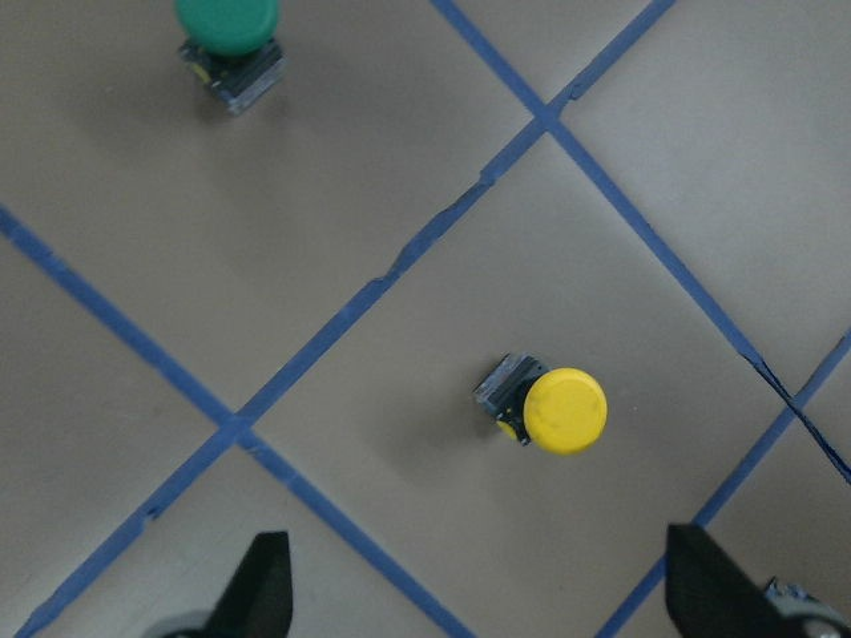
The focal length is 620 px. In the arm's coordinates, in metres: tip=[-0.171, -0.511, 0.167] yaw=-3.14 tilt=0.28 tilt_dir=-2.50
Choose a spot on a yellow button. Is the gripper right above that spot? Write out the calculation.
Yellow button: pixel (565, 408)
Going straight down, the gripper lands at: (380, 445)
Error right in the picture ≈ 0.071 m
Error up in the picture ≈ 0.024 m
Picture right, in the arm's axes = (cos(yaw), sin(yaw)) = (cos(-3.14), sin(-3.14)) = (-1.000, -0.002)
Picture up, in the arm's axes = (-sin(yaw), cos(yaw)) = (0.002, -1.000)
Move = error right × picture right + error up × picture up = 0.071 × (-1.000, -0.002) + 0.024 × (0.002, -1.000) = (-0.071, -0.024) m
Goal = tip + move = (-0.171, -0.511) + (-0.071, -0.024) = (-0.242, -0.535) m
Length of the move = √((-0.071)² + (-0.024)²) = 0.075 m
Lined up (within 0.02 m)? 0.075 ≥ 0.02, so no
